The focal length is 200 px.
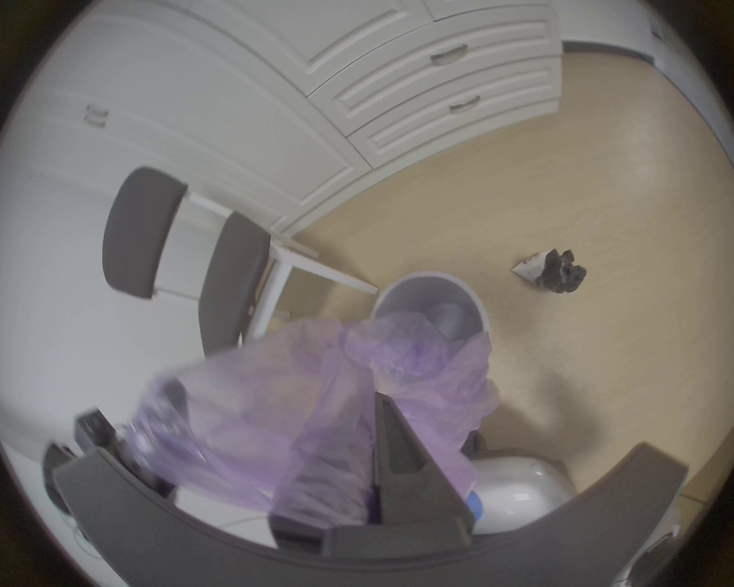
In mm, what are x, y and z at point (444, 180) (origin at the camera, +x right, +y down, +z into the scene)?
(271, -404, 620)

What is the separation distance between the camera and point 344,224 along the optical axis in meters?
0.846

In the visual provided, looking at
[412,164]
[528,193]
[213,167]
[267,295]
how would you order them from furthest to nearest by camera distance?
[412,164] > [213,167] > [528,193] > [267,295]

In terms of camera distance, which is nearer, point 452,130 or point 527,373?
point 527,373

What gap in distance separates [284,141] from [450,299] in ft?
2.283

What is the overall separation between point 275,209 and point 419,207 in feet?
2.069

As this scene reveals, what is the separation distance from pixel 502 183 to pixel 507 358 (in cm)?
52.7

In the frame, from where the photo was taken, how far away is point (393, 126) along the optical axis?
0.529 m

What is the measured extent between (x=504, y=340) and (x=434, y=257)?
1.039 ft

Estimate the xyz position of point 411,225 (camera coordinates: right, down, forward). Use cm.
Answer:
(15.4, -23.7, 66.1)

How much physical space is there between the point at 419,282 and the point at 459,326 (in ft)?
0.734

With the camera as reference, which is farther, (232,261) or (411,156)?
(411,156)

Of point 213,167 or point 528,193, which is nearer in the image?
point 528,193

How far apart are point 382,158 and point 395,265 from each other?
0.413 metres

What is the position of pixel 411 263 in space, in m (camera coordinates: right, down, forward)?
(0.143, -0.099, 0.638)

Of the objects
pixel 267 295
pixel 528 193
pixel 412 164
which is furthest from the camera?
pixel 412 164

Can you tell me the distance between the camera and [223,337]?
0.358 m

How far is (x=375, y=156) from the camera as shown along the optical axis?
642 millimetres

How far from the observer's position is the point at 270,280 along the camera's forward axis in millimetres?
390

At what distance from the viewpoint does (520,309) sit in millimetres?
437

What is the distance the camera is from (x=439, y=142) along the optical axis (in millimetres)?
603

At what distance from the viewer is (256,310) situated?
391 millimetres

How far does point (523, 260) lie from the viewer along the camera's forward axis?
1.473 ft
